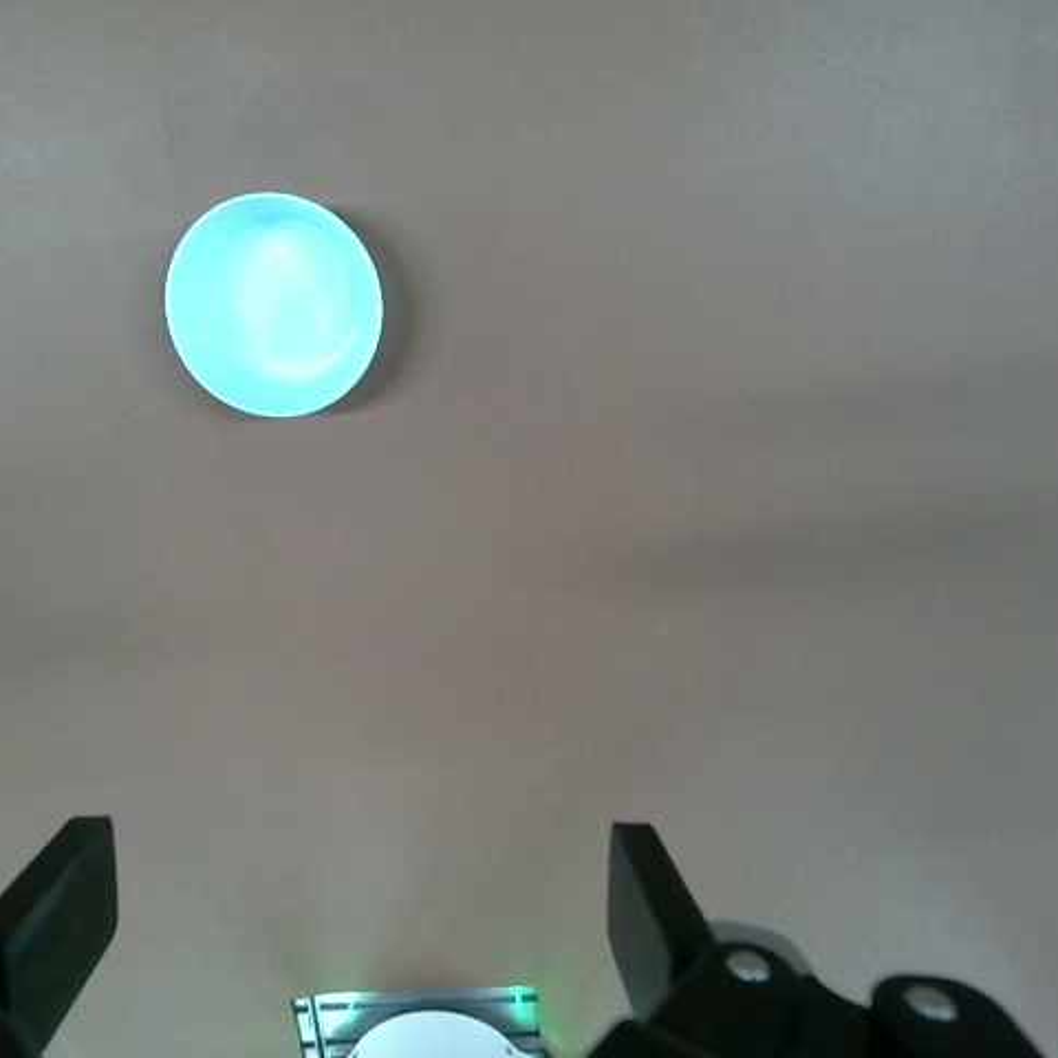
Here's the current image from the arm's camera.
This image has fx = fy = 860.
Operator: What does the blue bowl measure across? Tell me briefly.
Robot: Roughly 4.7 inches.
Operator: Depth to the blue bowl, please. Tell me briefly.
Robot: Maybe 19.7 inches.
